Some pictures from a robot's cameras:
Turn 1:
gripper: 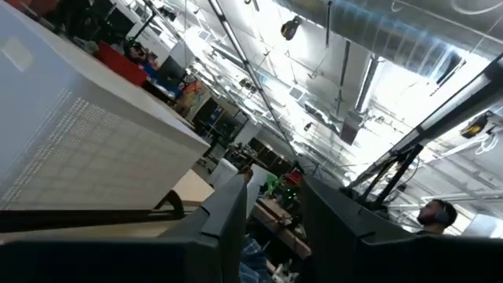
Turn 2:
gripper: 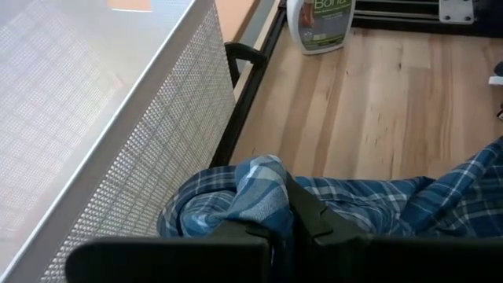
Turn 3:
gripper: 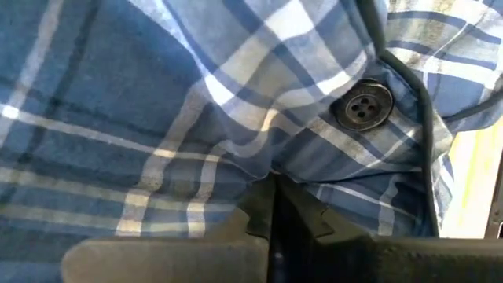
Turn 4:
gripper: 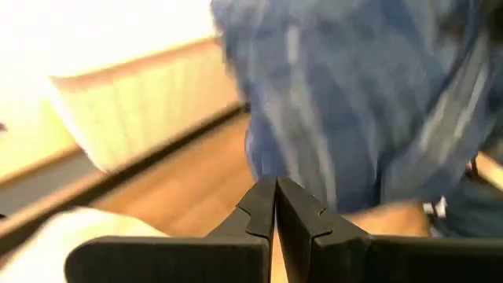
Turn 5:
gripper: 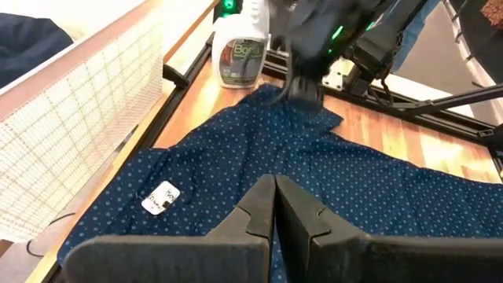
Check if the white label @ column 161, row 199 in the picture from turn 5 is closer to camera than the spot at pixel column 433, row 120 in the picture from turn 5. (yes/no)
yes
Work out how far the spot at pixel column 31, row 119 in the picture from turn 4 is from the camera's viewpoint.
Its depth is about 43.1 centimeters.
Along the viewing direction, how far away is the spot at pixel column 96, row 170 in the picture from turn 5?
It's roughly 38.8 centimeters from the lens.
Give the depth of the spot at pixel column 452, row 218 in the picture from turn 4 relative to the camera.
It's about 47.3 centimeters away.
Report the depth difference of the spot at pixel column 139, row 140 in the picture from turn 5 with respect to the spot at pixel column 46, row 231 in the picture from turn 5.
Depth difference is 9.9 centimeters.
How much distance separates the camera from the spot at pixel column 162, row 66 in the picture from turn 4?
Around 30.9 centimeters.
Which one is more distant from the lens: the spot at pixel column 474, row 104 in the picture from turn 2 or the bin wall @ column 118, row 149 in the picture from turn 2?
It's the spot at pixel column 474, row 104 in the picture from turn 2.
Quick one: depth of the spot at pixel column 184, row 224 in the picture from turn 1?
I'd estimate 6.4 centimeters.
